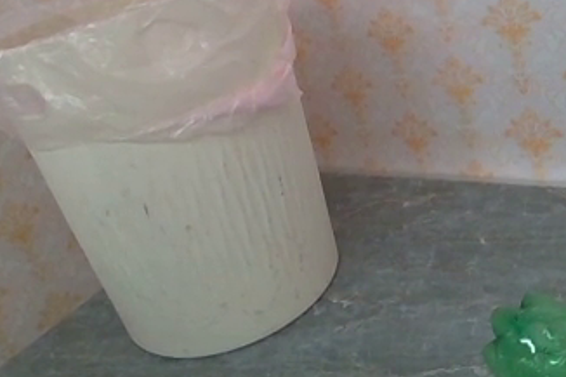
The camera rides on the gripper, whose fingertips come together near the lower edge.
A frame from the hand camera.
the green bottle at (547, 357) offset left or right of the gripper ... 16.3 cm right
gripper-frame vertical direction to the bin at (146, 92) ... down
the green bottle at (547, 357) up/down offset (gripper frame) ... 22.9 cm down
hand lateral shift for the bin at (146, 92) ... 8.4 cm left
